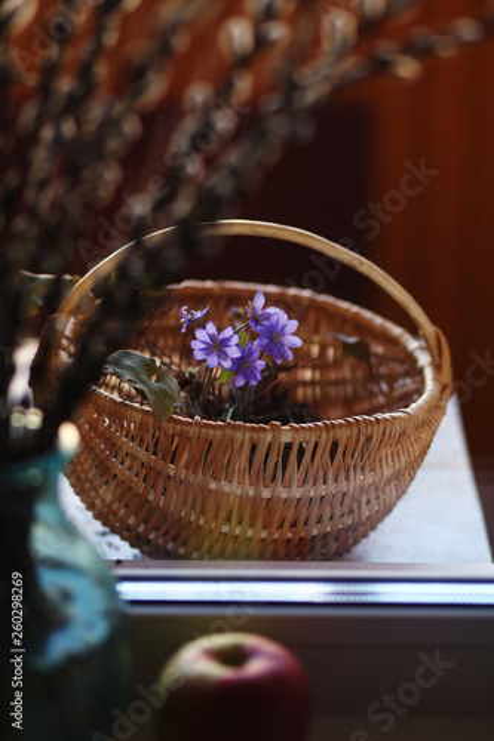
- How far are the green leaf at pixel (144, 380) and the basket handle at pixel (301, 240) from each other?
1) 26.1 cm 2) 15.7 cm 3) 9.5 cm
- 2)
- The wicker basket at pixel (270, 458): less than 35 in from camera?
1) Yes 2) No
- 1)
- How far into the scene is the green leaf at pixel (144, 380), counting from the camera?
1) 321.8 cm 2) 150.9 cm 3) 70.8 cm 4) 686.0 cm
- 3)
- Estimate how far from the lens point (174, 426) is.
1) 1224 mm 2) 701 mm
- 2)
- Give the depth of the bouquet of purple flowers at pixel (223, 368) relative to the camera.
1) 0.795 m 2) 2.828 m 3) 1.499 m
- 1)
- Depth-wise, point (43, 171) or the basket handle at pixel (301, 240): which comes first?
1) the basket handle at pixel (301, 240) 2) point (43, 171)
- 2)
